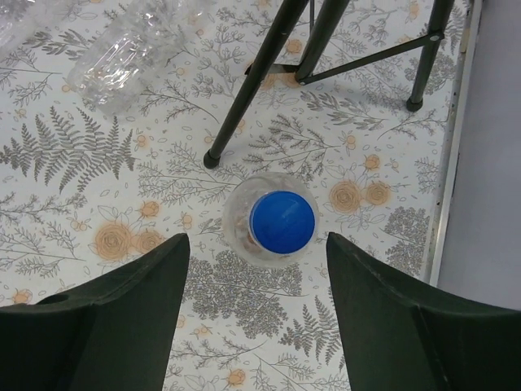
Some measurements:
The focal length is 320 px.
Which side of the fingers is the blue cap at (x=282, y=216) on, and how far over?
=> For the blue cap at (x=282, y=216): 1 cm right.
Which side of the fingers is the bottle at (x=120, y=64) on, and how far over?
=> For the bottle at (x=120, y=64): 17 cm left.
How far is the bottle at (x=120, y=64) in front of your fingers, counting only the direction they point?
=> Approximately 28 cm.
